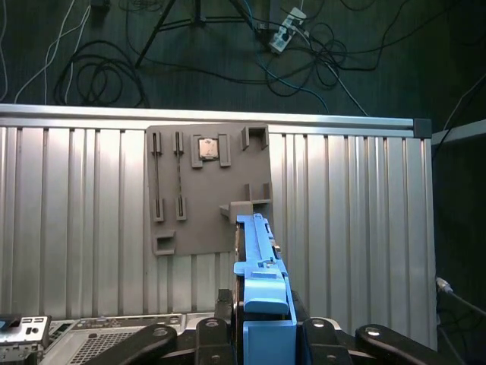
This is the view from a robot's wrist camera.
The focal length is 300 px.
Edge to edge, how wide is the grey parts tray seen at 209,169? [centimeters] 20.1 cm.
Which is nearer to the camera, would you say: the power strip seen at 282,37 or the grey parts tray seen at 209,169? The grey parts tray.
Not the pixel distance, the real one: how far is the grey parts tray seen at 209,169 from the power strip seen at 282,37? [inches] 46.8 in.
